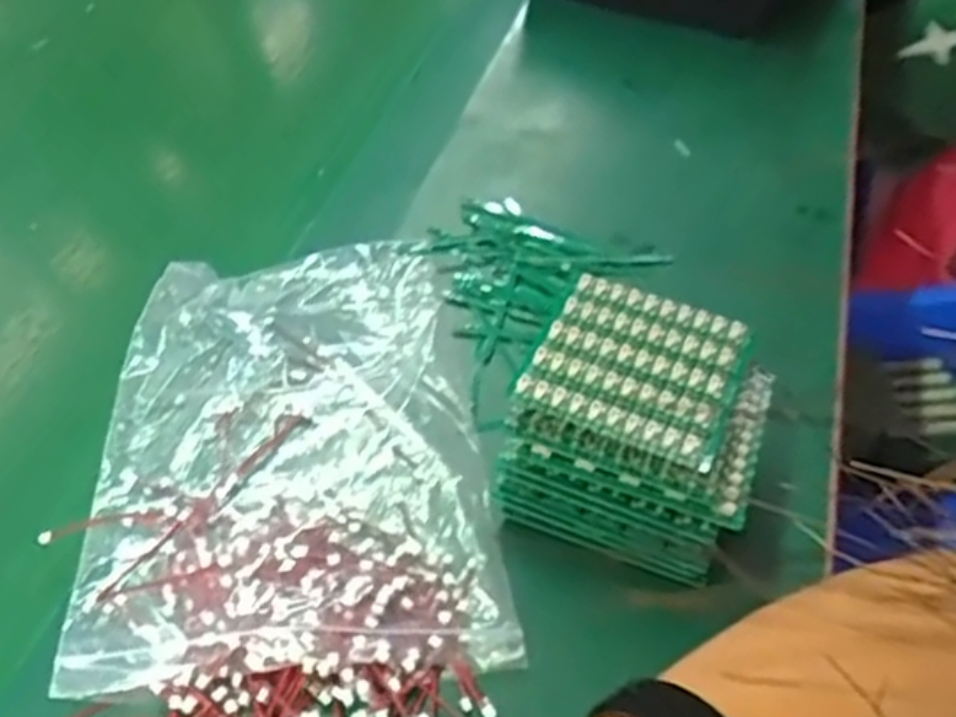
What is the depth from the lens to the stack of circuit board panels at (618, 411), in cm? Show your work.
Edge pixels: (681, 302), (596, 549)
Physical size across the line of sight: about 11.0 cm
Apparent size = sqrt((681 - 596)^2 + (549 - 302)^2) = 261 px
Focal length: about 970 px
Depth = focal length * physical size / apparent size = 970 * 11.0 / 261 = 40.9 cm
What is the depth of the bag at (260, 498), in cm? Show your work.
Edge pixels: (56, 650), (526, 650)
Physical size across the line of sight: about 21.7 cm
Apparent size = 526 - 56 = 470 px
Depth = focal length * physical size / apparent size = 970 * 21.7 / 470 = 44.8 cm
